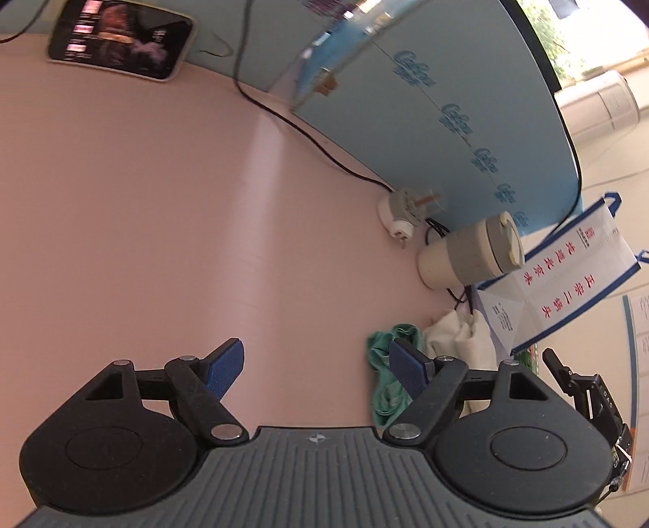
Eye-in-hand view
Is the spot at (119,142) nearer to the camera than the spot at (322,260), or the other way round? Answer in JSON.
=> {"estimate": "spot at (119,142)"}
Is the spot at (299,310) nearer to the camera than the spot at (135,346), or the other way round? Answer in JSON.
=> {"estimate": "spot at (135,346)"}
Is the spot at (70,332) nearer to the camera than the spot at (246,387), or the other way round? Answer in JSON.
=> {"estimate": "spot at (70,332)"}
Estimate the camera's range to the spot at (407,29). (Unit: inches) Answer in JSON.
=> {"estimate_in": 8.6}
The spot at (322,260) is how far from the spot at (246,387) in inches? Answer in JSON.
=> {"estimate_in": 5.8}
